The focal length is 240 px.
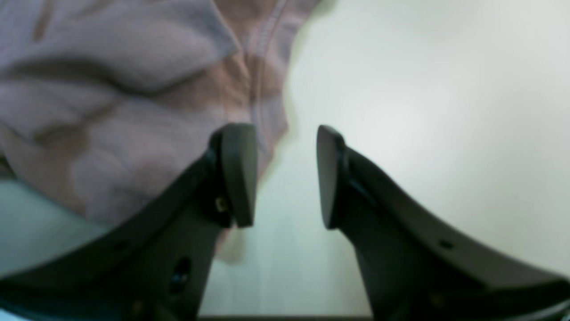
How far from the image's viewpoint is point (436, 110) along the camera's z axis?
0.209m

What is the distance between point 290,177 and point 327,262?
0.243 ft

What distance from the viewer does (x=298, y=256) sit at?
0.630 feet

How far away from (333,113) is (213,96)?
9.2 cm

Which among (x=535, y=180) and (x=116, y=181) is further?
(x=535, y=180)

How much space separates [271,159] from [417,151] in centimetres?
12.3

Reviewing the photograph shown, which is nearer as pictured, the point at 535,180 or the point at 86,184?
the point at 86,184

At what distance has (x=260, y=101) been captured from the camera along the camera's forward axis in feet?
0.626

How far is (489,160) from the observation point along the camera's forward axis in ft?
0.704

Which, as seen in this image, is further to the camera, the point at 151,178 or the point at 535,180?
the point at 535,180

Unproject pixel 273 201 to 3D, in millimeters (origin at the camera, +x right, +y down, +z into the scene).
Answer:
(-9, 32, 191)

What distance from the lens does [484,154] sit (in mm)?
214

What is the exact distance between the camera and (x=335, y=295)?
195 mm

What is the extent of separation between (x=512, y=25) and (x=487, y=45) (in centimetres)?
3.6

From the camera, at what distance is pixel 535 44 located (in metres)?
0.226

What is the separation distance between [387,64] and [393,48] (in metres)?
0.016

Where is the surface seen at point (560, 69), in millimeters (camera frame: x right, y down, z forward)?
(265, -88, 229)

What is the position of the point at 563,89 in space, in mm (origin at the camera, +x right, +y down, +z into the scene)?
(267, -68, 229)

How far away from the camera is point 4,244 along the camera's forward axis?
0.167m

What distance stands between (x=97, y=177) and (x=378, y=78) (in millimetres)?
226

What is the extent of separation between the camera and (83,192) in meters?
0.168
